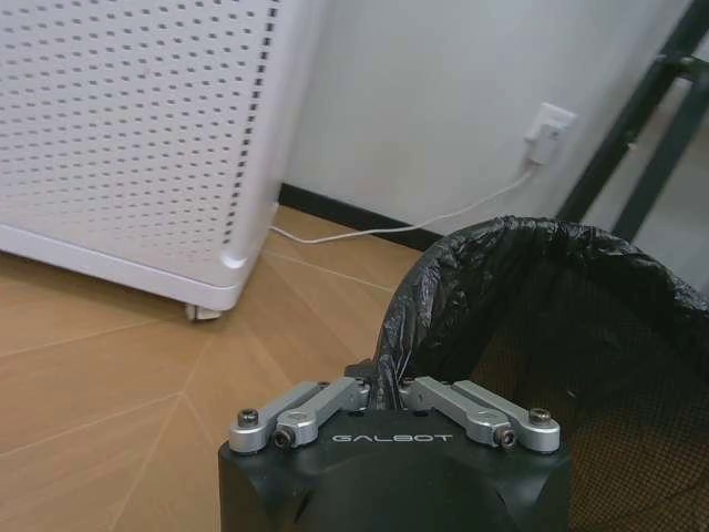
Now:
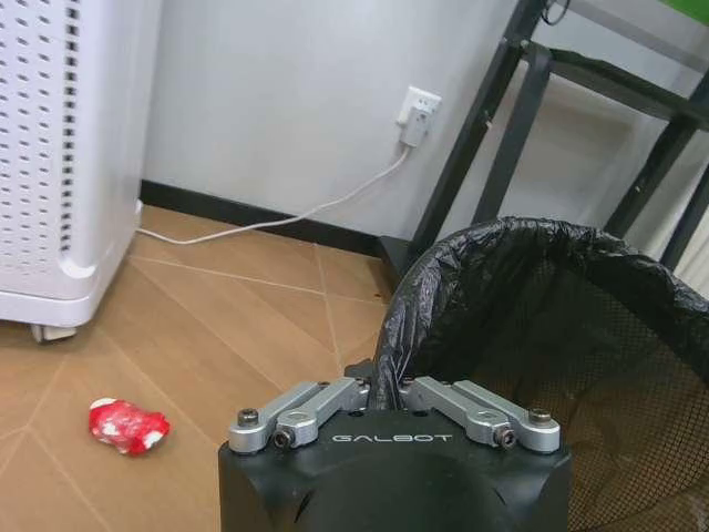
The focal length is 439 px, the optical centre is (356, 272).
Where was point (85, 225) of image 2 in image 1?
[244, 223]
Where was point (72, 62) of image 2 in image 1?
[256, 83]
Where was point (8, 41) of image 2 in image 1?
[213, 67]
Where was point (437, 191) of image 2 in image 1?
[562, 211]
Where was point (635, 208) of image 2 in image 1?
out of view
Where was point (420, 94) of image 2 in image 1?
[554, 111]
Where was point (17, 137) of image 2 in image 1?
[205, 146]
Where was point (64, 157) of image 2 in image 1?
[238, 164]
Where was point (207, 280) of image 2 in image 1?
[328, 280]
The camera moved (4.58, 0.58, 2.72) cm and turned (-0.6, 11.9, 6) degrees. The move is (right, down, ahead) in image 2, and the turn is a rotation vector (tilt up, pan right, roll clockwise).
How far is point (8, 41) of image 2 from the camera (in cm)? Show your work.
Match in image 1: (213, 67)
Lens distortion: small
Without the rotation = (213, 67) rotated by (0.6, -11.9, -6) degrees = (78, 63)
Parallax in x = 78 - 8 = 70 px
Pixels from centre = 78 - 356 = -278 px
Depth = (focal length * move right - pixels from centre * move ahead) / parallax = (439 * 4.58 - (-278) * 2.72) / 70 = (2010.62 - (-756.16)) / 70 = 2766.78 / 70 = 39.5 cm
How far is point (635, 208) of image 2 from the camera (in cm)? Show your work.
Match in image 1: out of view, so can't triangulate
Depth: about 110.6 cm
